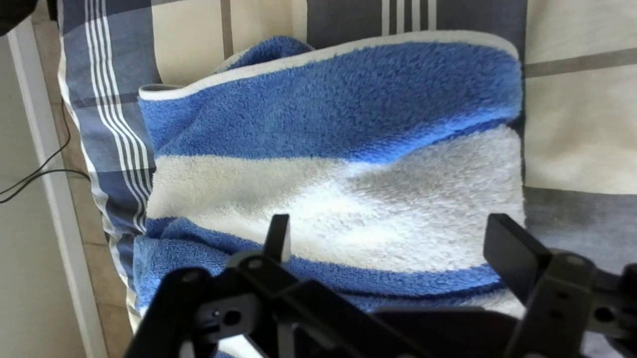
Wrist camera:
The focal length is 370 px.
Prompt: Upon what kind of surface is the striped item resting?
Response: It is resting on a plaid fabric in cream, dark and white tones.

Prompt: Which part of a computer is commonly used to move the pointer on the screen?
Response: The mouse or touchpad

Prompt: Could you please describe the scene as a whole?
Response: A fluffy towel with blue and white stripes lies somewhat rumpled on a plaid fabric. The black jaws of a gripper extend into view from the bottom of the image. At the left, thin dark cables and a pale strip are visible beyond the fabric.

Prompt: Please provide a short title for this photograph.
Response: Striped Towel Beneath a Gripper

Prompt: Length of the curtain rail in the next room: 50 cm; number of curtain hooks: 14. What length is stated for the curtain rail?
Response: 50 cm

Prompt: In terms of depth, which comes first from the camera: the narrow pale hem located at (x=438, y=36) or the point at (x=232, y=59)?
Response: the narrow pale hem located at (x=438, y=36)

